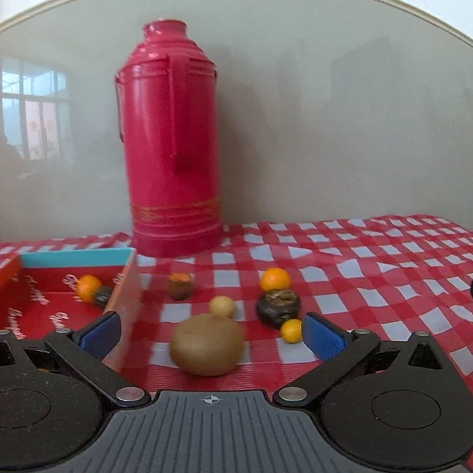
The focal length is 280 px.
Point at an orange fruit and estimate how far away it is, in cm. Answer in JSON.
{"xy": [274, 278], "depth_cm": 29.1}
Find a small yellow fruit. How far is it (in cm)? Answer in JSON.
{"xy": [290, 331], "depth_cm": 22.6}
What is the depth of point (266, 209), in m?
0.538
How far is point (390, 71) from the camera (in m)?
0.420
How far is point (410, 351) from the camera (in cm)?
7.1
